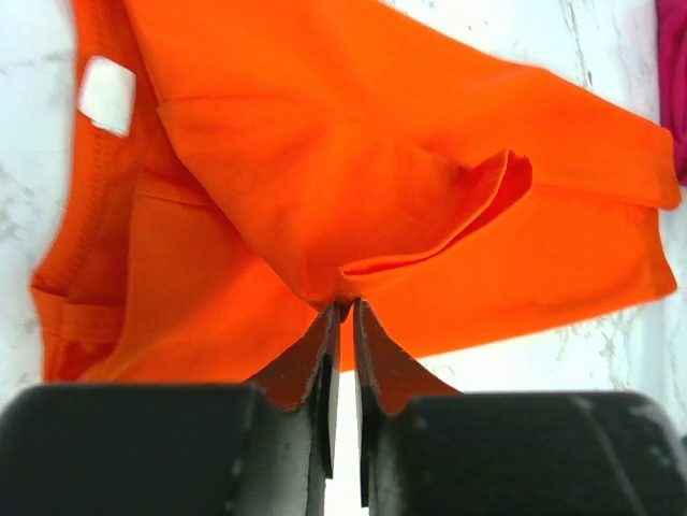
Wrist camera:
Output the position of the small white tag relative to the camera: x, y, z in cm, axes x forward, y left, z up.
(16.6, 9.6, 7.0)

